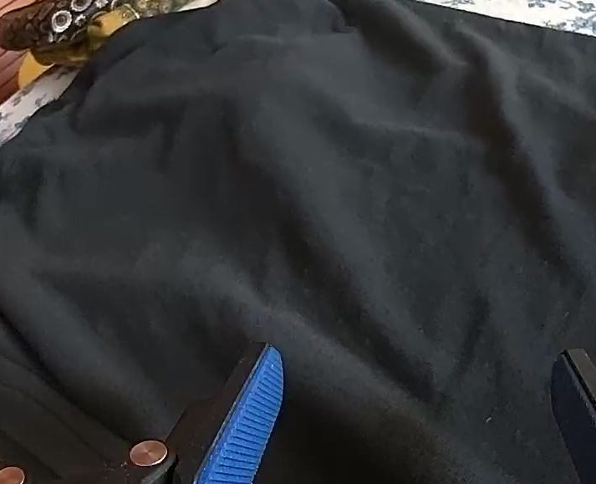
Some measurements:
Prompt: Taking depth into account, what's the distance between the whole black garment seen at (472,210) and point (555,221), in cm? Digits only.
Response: 3.0

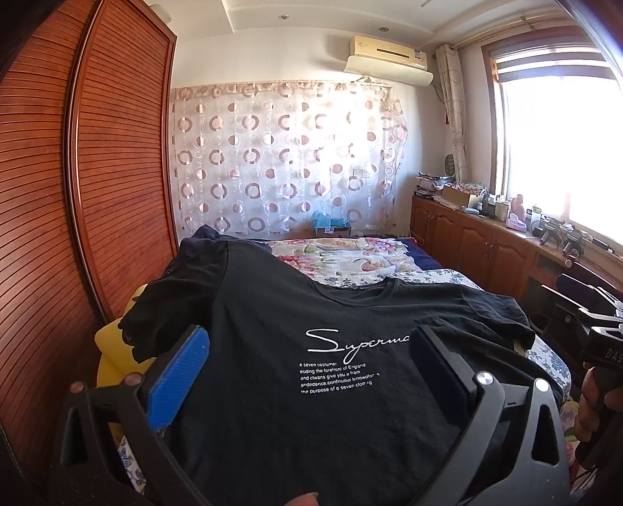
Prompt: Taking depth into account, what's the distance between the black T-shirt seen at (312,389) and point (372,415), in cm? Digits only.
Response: 8.1

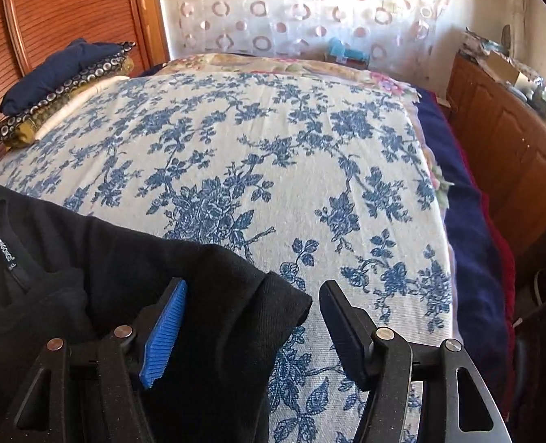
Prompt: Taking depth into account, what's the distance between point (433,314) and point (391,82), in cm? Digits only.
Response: 130.8

